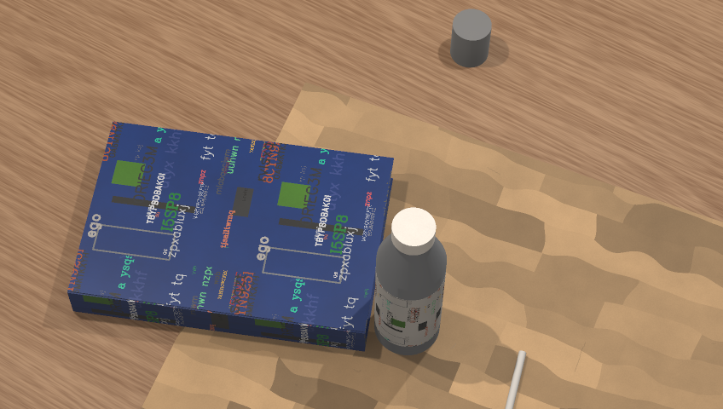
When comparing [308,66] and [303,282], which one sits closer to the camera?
[303,282]

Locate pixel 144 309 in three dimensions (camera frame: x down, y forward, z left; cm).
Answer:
(7.8, 124.0, 16.1)

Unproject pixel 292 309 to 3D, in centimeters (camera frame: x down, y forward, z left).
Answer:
(7.7, 122.8, 5.0)

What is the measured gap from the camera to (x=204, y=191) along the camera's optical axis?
1.278 m

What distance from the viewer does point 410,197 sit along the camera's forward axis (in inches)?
51.72

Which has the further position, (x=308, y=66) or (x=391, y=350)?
(x=308, y=66)

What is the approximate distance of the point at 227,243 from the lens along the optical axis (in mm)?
1256

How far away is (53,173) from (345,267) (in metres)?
0.256

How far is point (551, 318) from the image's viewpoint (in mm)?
1261

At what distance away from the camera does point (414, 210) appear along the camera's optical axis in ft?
3.716

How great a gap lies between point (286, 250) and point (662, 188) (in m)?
0.306

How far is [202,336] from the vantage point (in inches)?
49.26

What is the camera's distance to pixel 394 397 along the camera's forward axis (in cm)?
122.7

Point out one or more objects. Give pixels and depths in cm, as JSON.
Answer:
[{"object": "book", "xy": [234, 236], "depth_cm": 125.9}]

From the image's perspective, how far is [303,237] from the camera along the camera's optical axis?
125.9 centimetres

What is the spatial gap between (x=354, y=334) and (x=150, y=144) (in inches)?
8.91

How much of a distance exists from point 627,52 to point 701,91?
70 millimetres
